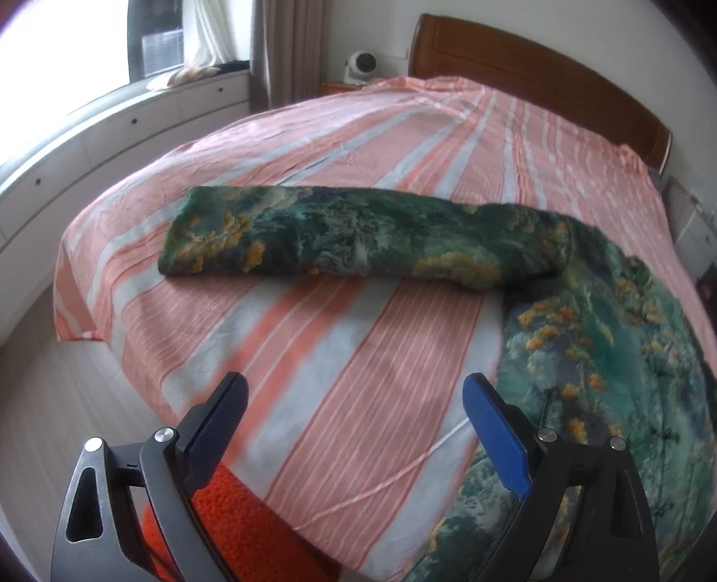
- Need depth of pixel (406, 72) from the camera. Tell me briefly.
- Approximately 147.5 centimetres.
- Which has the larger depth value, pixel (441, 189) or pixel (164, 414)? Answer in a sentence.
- Pixel (441, 189) is further.
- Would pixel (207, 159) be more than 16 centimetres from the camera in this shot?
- Yep
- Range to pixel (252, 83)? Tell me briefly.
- 145.5 centimetres or so.
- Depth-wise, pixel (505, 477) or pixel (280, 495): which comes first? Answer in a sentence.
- Pixel (505, 477) is closer.
